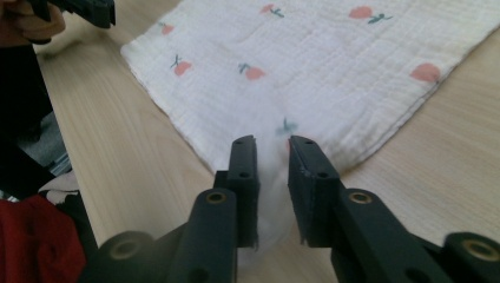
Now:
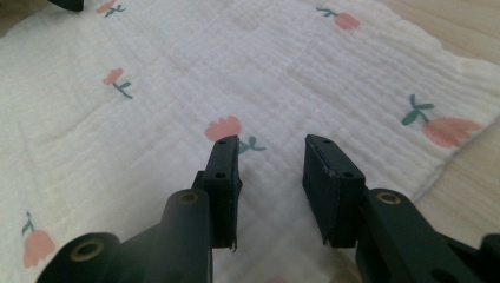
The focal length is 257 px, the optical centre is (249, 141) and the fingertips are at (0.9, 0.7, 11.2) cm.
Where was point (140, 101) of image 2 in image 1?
[289, 19]
